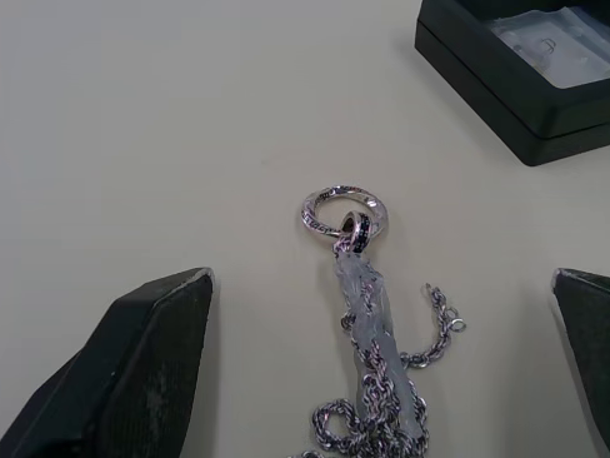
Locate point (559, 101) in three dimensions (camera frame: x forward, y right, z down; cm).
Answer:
(12.2, 6.5, -3.3)

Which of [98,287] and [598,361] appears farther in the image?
[98,287]

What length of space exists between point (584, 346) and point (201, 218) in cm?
8.7

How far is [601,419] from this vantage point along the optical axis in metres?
0.081

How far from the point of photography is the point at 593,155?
138 millimetres

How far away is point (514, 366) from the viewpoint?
0.315ft

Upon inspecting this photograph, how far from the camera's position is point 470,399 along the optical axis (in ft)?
0.302

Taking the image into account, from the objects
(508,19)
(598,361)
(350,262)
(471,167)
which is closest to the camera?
(598,361)

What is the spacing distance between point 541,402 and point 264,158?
89mm

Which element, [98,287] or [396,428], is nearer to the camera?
[396,428]

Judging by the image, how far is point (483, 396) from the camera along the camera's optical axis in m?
0.092

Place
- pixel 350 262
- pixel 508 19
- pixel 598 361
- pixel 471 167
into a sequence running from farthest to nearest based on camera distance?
1. pixel 508 19
2. pixel 471 167
3. pixel 350 262
4. pixel 598 361

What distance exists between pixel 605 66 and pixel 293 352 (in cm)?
13.1

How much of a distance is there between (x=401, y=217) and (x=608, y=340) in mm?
56

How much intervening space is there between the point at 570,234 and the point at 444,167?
0.037 meters

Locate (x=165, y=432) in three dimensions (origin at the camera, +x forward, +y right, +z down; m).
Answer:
(0.076, -0.021, 0.031)

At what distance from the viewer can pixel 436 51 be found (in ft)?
0.532

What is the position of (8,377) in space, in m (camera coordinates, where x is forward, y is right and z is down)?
(0.096, -0.056, 0.028)

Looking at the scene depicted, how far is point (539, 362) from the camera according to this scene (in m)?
0.096

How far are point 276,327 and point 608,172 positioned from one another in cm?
10.4

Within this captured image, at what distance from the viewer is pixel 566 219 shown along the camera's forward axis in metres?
0.122

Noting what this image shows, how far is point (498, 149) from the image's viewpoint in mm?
140
